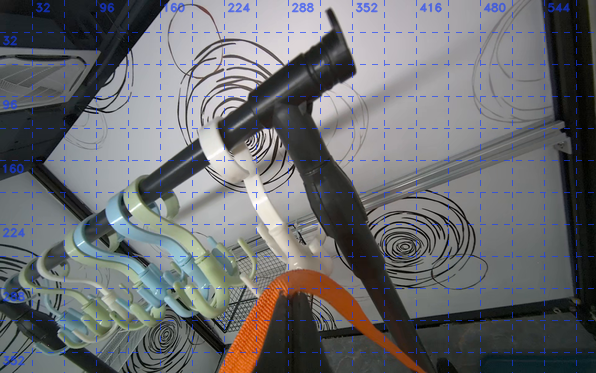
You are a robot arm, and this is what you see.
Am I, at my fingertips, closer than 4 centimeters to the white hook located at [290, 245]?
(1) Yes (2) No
(2) No
